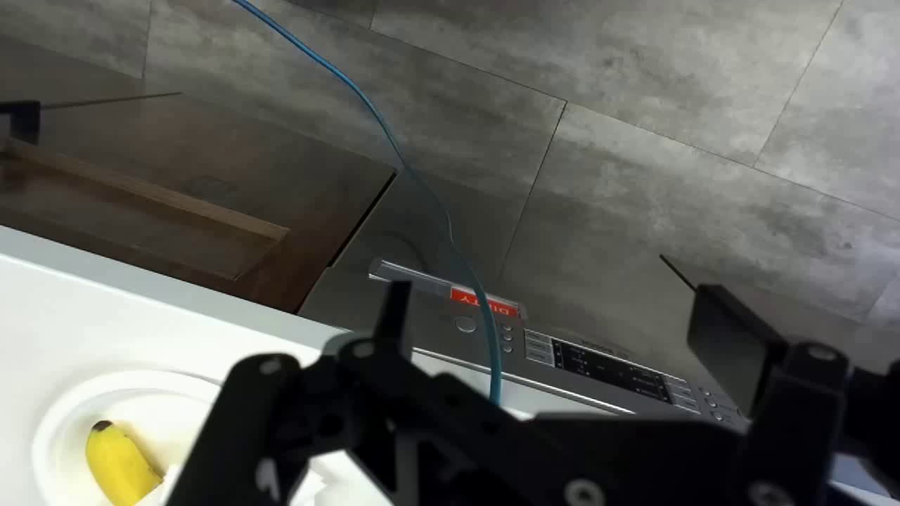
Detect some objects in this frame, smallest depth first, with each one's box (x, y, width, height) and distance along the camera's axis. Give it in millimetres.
yellow banana: [86, 420, 76, 86]; 397 mm
white plate: [32, 371, 187, 135]; 411 mm
brown wooden cabinet: [0, 96, 393, 216]; 645 mm

